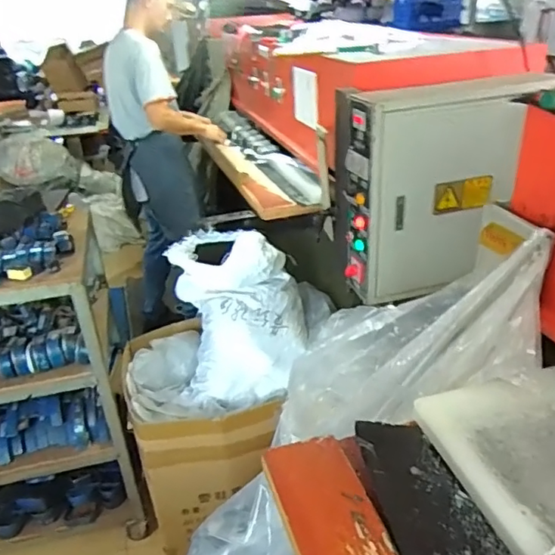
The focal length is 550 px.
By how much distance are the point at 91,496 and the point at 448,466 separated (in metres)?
1.366

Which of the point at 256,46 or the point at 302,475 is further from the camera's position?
the point at 256,46

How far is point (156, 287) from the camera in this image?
2.702 metres

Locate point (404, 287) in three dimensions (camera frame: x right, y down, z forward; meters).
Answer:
(0.341, 0.030, 1.468)

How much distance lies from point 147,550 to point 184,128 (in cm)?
154.8

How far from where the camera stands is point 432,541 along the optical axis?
63.5 centimetres

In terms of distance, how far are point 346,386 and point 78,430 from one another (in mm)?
905

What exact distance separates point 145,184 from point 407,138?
138.5 cm

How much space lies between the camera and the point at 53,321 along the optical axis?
5.483ft

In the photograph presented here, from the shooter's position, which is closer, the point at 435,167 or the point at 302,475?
the point at 302,475

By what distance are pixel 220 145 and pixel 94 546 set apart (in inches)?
63.28

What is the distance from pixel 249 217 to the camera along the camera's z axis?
1.822 metres

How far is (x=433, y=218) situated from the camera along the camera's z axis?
139.7cm

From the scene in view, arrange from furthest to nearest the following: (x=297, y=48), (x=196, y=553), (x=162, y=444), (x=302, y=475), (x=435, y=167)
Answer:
(x=297, y=48) > (x=162, y=444) > (x=435, y=167) > (x=196, y=553) > (x=302, y=475)

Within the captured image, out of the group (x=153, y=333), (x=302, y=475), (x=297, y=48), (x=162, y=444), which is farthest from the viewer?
(x=153, y=333)

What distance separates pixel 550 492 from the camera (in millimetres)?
654

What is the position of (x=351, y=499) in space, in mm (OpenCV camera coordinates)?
(97, 288, 684)

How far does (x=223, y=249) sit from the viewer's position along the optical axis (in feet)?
5.910

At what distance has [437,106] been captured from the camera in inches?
49.93

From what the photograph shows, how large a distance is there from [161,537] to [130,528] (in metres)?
0.130

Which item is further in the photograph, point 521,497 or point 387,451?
point 387,451

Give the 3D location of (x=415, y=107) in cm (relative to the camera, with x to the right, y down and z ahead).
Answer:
(30.5, -37.0, 125.5)

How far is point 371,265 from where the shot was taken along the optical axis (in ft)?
4.569
